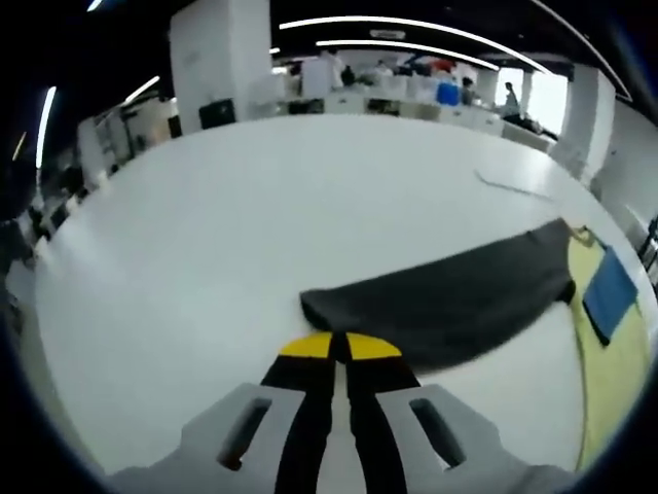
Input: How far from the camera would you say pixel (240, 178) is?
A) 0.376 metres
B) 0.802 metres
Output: A
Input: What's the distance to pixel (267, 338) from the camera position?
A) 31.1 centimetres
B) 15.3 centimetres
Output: B
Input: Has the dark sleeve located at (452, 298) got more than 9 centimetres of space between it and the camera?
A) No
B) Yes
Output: B
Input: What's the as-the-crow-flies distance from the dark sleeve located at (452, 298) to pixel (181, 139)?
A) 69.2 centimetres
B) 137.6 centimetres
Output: B
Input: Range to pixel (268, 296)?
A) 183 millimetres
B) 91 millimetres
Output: A
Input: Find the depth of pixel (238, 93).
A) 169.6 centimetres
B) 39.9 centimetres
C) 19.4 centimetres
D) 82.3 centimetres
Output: A
